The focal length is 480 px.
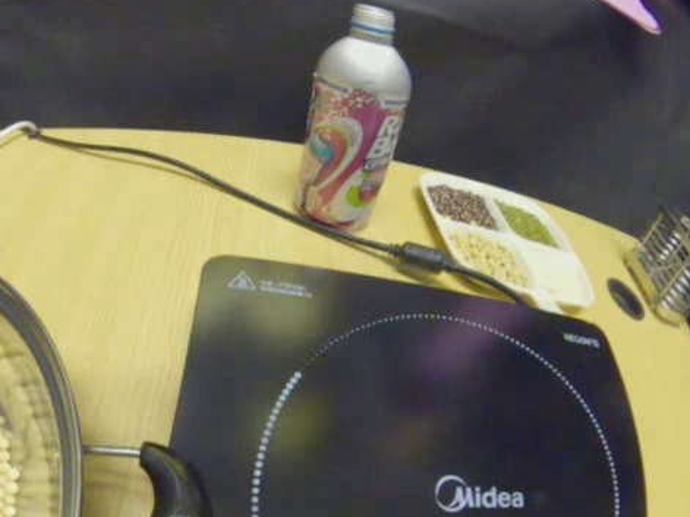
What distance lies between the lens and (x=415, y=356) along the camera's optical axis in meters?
0.230

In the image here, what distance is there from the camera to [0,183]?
33.9 centimetres

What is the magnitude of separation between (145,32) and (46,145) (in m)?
0.197

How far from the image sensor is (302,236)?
0.363 meters

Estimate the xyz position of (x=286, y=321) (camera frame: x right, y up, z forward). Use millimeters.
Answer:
(-29, -34, 227)

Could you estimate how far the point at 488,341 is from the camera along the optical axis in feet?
0.830

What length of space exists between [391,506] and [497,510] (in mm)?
54

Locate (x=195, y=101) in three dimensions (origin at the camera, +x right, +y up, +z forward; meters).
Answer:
(-0.157, 0.220, 0.532)

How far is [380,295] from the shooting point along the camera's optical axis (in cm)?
25.8

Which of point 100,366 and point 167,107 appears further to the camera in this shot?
point 167,107

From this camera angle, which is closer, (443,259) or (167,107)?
(443,259)

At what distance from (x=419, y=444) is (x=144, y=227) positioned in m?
0.254

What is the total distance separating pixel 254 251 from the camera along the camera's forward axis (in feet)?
1.096

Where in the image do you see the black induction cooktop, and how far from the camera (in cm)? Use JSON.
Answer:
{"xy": [425, 462], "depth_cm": 18.6}

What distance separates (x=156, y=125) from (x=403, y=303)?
0.437 metres

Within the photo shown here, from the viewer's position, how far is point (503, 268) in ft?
1.240

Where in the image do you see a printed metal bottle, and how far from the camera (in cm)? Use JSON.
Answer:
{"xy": [352, 119], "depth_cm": 31.1}

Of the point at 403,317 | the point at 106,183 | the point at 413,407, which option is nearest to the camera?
the point at 413,407

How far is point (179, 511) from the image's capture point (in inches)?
4.72

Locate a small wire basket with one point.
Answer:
[674,258]
